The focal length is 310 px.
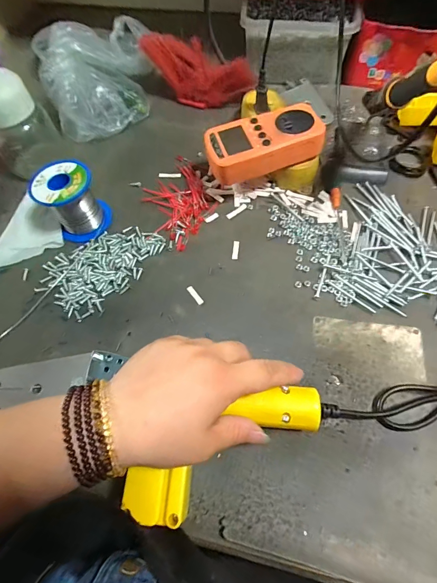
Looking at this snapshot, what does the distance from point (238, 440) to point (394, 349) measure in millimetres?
174

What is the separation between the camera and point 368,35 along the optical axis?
1.426 ft

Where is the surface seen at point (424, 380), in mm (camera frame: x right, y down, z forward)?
(187, 81, 285)

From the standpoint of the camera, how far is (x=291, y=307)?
0.33 m

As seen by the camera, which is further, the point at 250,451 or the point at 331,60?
the point at 331,60

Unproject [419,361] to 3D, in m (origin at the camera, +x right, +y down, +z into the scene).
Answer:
(0.187, 0.066, 0.293)

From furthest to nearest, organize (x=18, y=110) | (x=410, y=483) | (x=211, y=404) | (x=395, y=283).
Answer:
(x=18, y=110), (x=395, y=283), (x=410, y=483), (x=211, y=404)

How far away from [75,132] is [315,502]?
0.52 meters

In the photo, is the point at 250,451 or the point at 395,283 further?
the point at 395,283

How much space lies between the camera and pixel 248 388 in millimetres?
219

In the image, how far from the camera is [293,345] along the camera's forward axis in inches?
12.07

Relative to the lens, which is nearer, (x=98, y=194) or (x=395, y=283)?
(x=395, y=283)

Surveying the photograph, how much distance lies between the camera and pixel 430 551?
9.21 inches

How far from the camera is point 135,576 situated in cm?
18.6

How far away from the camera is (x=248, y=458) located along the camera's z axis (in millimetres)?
263

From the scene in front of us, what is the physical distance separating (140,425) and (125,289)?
0.593 ft

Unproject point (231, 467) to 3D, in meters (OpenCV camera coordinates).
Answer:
(0.011, 0.146, 0.262)

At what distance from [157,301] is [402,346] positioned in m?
0.24

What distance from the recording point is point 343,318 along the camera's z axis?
1.041 ft

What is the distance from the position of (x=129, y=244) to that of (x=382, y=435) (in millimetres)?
316

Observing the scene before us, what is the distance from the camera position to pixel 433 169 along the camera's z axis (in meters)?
0.41

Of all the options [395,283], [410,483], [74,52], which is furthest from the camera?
[74,52]

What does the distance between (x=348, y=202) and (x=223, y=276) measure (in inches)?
7.07
